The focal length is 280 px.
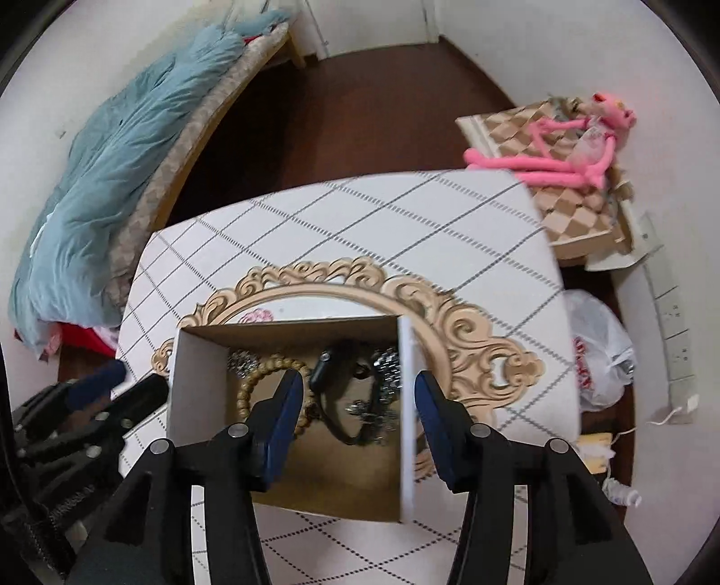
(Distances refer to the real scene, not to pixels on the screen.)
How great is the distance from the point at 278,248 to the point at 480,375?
23.0 cm

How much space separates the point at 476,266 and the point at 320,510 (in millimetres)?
221

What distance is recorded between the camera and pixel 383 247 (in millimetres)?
254

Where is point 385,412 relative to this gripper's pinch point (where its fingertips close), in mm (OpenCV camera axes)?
(20, 44, 70)

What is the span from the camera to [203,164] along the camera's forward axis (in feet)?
3.943

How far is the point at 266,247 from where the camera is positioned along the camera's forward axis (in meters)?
0.288

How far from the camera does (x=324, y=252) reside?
0.267 meters

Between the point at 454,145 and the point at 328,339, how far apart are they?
3.287ft

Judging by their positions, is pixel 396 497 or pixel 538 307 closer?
pixel 396 497

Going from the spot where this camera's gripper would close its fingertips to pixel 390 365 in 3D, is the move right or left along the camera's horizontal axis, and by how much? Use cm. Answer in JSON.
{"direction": "right", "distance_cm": 2.3}

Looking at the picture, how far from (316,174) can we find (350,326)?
94.7 cm

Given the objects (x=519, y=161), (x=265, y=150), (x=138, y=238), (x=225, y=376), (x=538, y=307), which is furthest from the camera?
(x=265, y=150)

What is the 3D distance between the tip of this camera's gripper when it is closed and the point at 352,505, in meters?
0.090

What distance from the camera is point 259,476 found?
6.6 centimetres

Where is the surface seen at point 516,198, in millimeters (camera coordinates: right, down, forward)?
(166, -113, 240)

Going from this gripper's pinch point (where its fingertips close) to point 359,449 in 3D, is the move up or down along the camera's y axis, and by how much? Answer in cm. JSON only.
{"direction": "down", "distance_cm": 7.5}

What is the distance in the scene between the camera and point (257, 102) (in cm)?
137.5

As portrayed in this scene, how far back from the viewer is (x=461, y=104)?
96.5 cm

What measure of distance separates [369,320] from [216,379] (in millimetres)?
162

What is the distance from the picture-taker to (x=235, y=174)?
1085 millimetres

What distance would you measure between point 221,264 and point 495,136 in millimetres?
682

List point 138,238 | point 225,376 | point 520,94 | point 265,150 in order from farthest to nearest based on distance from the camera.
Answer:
point 265,150 → point 520,94 → point 138,238 → point 225,376

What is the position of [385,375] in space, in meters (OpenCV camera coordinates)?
(0.020, 0.051, 0.198)

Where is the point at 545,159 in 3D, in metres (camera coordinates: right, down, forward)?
(0.442, -0.346, 0.476)

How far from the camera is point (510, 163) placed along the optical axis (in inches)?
19.65

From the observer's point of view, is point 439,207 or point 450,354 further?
point 439,207

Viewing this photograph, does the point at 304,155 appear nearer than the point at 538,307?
No
